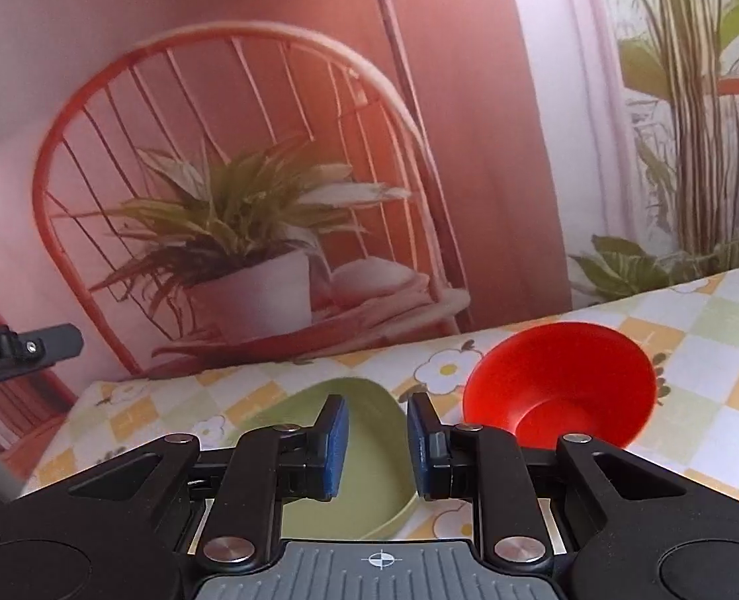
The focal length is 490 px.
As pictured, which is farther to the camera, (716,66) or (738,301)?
(716,66)

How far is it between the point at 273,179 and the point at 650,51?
1.255 ft

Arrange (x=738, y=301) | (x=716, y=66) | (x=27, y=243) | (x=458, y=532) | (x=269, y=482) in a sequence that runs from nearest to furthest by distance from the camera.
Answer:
1. (x=269, y=482)
2. (x=458, y=532)
3. (x=738, y=301)
4. (x=716, y=66)
5. (x=27, y=243)

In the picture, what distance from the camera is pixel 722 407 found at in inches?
10.15

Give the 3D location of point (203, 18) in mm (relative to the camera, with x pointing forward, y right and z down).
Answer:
(340, -136, -228)

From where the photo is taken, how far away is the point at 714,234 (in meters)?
0.465

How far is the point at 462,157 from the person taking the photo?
43.8 centimetres

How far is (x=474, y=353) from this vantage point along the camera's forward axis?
396mm

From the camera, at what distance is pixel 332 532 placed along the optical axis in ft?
0.971

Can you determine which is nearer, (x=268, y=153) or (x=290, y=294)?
(x=268, y=153)

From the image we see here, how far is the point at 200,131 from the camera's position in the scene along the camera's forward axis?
0.403 metres

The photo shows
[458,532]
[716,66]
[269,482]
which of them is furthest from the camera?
[716,66]

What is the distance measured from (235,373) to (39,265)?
25.7cm

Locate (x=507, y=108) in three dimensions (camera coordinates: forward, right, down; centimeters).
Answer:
(41.0, 12.3, -17.1)

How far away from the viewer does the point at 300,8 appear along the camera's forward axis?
345mm

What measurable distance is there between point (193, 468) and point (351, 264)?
42.8 cm

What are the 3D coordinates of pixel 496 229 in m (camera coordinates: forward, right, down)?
(0.484, 0.128, -0.071)

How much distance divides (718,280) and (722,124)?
184 millimetres

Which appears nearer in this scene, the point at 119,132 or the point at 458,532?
the point at 458,532

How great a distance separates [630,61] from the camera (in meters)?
0.378

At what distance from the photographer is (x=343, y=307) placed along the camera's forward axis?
529mm

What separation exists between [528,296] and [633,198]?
0.158 m
